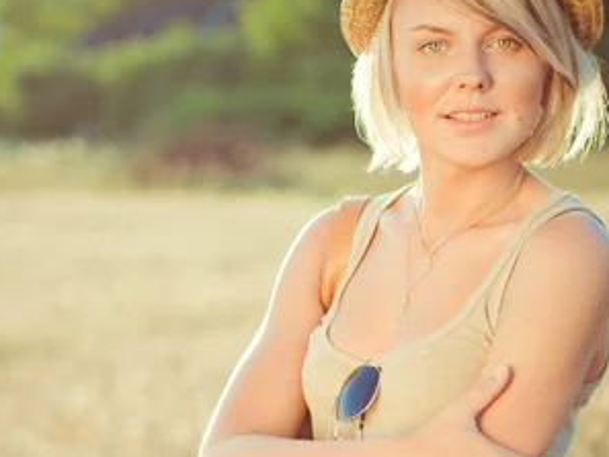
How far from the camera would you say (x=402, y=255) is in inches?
86.3

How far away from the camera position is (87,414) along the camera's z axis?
5.57 m

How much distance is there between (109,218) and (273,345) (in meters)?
15.3

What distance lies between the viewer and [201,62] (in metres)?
49.0

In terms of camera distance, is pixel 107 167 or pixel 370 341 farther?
pixel 107 167

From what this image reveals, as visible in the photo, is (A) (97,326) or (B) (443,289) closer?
(B) (443,289)

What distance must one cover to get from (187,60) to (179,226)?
34.2m

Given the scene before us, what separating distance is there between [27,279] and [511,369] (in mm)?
9567

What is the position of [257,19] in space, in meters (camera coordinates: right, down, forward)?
(-1.95, -8.69, 47.62)

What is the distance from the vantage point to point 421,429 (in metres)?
1.84

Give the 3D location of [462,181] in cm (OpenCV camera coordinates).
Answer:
(30, -9, 215)

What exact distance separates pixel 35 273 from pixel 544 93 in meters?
9.67

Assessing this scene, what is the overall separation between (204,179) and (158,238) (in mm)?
10901

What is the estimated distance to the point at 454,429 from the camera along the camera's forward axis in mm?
1811

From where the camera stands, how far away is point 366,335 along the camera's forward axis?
2097 millimetres

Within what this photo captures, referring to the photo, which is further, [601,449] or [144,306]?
[144,306]

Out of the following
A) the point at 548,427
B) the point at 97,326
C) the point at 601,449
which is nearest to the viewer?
the point at 548,427

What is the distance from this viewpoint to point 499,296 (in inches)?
77.5

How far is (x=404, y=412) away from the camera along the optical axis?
1.97 m

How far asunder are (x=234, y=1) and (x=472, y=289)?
62.8 m

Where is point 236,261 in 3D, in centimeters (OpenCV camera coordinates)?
(-73, 36, 1225)

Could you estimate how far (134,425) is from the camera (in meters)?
5.24

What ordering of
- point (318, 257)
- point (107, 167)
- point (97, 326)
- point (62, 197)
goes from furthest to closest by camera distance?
point (107, 167), point (62, 197), point (97, 326), point (318, 257)
